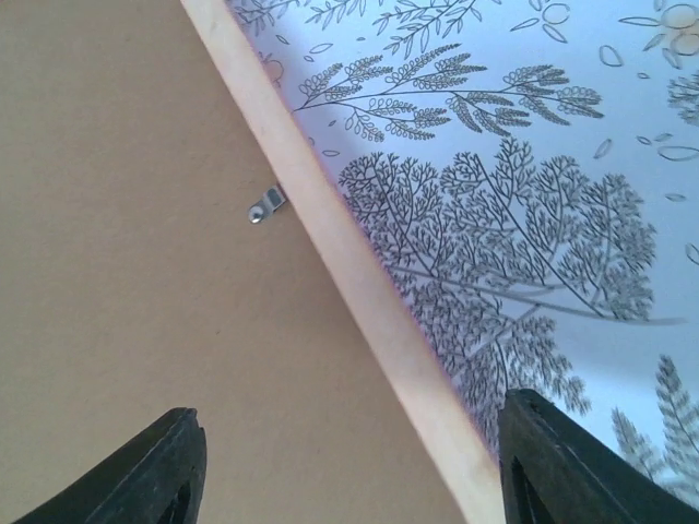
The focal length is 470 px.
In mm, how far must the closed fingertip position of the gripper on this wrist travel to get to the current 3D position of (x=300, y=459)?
72

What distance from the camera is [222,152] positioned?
0.180 meters

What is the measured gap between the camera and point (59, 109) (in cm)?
21.0

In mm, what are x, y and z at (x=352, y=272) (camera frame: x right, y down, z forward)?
(1, 3, 150)

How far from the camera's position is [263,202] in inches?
6.77

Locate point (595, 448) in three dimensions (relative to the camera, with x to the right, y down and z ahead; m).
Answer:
(0.039, 0.029, 0.075)

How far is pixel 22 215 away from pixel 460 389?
20.7cm

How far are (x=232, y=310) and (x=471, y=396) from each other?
0.089 m

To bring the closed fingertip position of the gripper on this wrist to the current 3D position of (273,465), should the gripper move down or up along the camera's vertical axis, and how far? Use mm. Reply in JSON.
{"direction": "down", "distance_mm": 36}

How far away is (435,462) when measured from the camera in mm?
135

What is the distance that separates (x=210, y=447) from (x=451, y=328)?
9.7 cm

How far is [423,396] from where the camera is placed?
0.456 ft

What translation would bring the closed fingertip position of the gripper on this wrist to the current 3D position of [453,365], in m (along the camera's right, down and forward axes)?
(0.038, -0.001, 0.062)

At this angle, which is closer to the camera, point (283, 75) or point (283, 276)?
point (283, 276)

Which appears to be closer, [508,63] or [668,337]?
[668,337]

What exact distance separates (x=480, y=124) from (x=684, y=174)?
2.50 inches

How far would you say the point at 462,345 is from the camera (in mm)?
157

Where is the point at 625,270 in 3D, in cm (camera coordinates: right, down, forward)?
(8.5, 0.3, 14.9)

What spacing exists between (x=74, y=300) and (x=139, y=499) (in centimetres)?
15.8

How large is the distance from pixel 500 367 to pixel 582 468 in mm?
85

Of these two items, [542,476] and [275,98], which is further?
[275,98]

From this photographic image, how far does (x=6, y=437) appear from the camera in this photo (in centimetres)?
19.3

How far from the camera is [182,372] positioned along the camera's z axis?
0.572 ft

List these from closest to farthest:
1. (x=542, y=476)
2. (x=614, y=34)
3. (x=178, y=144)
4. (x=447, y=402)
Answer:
1. (x=542, y=476)
2. (x=447, y=402)
3. (x=614, y=34)
4. (x=178, y=144)

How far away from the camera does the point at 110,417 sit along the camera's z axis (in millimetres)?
180

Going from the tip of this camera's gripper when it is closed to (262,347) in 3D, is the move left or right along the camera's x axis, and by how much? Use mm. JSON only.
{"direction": "left", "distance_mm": 28}

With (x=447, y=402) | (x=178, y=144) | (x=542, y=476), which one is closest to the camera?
(x=542, y=476)
